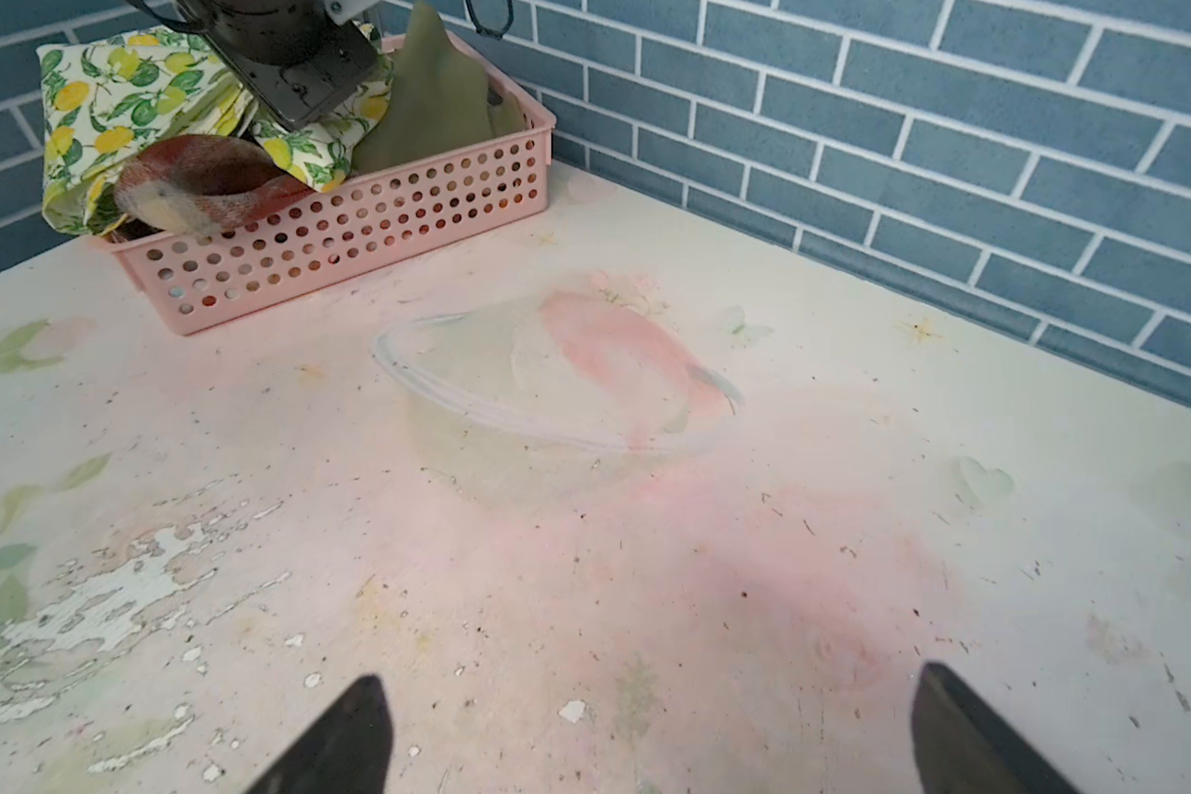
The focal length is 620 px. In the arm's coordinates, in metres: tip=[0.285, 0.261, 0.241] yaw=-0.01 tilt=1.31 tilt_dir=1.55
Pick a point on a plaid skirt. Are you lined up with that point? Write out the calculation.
Plaid skirt: at (202, 180)
Spot straight below the gripper: below the image
Error right in the image ≈ -0.268 m
Error up in the image ≈ 0.321 m
Image right, in the arm's axes = (cos(yaw), sin(yaw)) = (cos(-0.01), sin(-0.01)) = (1.000, -0.010)
Image up, in the arm's axes = (-sin(yaw), cos(yaw)) = (0.010, 1.000)
Move = error right × image right + error up × image up = -0.268 × (1.000, -0.010) + 0.321 × (0.010, 1.000) = (-0.265, 0.324) m
New position = tip + move = (0.285, 0.261) + (-0.265, 0.324) = (0.020, 0.585) m
Distance to move = √((-0.265)² + 0.324²) = 0.419 m
Lined up (within 0.02 m)? 0.419 ≥ 0.02, so no
